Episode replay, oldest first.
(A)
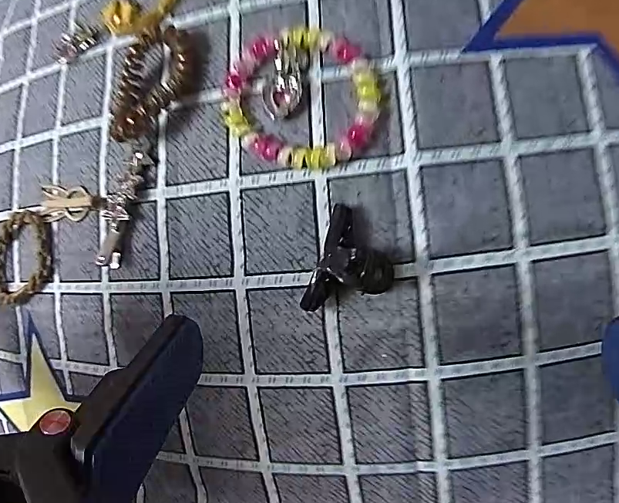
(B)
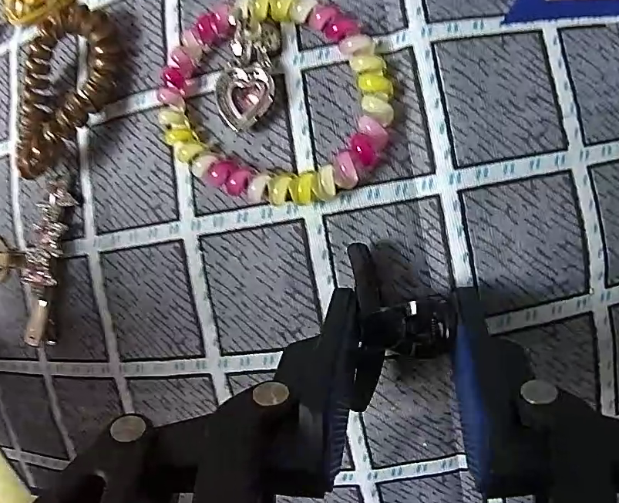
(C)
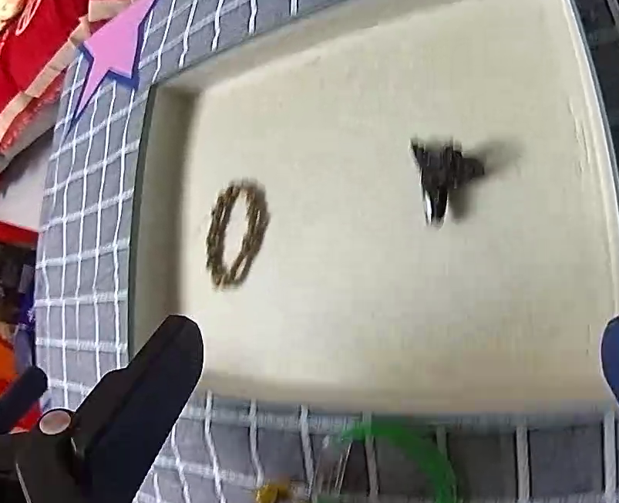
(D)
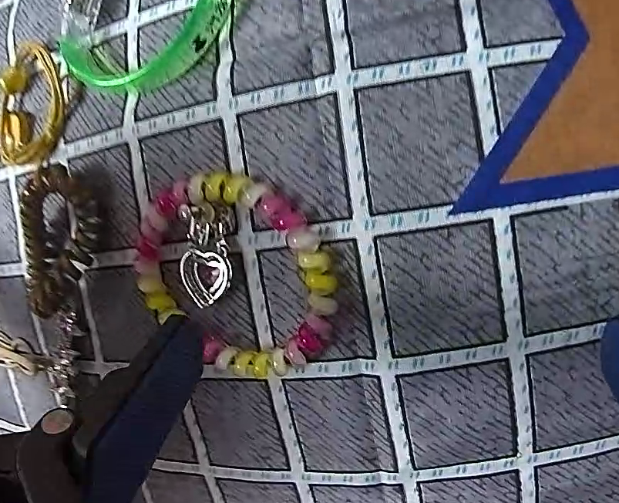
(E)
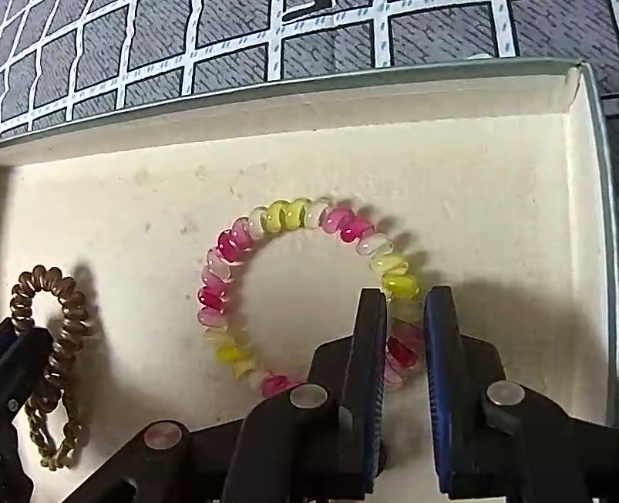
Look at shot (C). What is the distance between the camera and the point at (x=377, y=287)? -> 23.2cm.
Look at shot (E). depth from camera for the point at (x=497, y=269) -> 12.2cm.
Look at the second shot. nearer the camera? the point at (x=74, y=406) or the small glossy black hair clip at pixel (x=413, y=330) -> The small glossy black hair clip at pixel (x=413, y=330).
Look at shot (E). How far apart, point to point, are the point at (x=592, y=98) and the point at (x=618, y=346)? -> 5.3cm.
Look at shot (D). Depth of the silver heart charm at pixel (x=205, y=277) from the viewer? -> 15.6cm.
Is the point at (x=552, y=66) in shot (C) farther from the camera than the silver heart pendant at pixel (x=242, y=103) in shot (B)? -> Yes.
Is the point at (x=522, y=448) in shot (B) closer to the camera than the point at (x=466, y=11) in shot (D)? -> Yes.
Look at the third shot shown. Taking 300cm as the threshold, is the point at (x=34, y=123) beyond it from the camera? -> No.
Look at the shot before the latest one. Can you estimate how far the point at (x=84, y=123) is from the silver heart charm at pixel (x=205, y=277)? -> 7.7cm.
